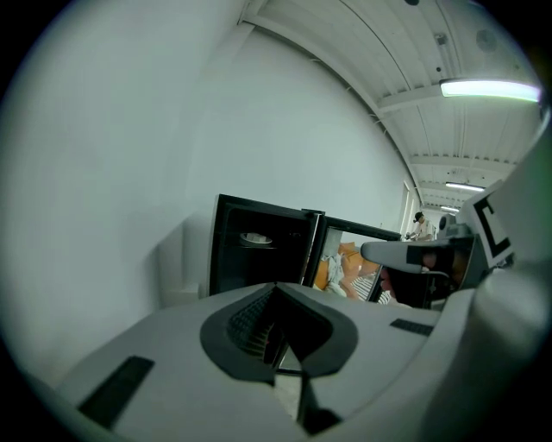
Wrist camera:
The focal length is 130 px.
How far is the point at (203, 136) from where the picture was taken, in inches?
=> 25.1in.
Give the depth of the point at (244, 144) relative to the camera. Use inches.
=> Depth: 30.1in.
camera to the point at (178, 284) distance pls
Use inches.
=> Its depth is about 27.2in.
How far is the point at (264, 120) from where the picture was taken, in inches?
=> The depth is 31.1in.
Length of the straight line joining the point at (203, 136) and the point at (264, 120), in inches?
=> Estimated: 17.3in.
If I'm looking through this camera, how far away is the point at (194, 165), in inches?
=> I'd estimate 25.5in.
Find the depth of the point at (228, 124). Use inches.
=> The camera is 27.3in from the point at (228, 124).
